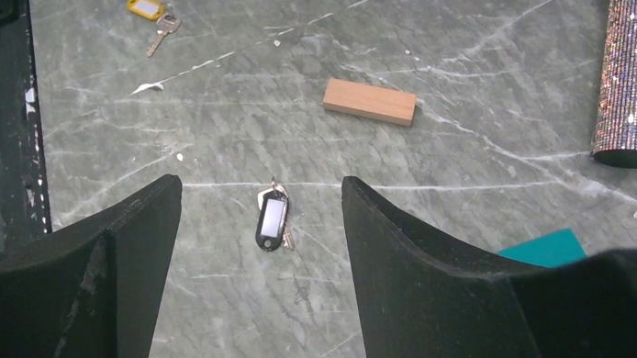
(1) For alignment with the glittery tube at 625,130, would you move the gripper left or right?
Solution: right
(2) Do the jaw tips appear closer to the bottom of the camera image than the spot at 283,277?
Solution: no
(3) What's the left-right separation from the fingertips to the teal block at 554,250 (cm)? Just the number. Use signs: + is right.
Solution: 20
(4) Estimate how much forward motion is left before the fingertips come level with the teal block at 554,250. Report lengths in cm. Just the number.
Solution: 4
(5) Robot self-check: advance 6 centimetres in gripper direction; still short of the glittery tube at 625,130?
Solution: yes
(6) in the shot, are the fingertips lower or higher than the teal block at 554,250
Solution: higher
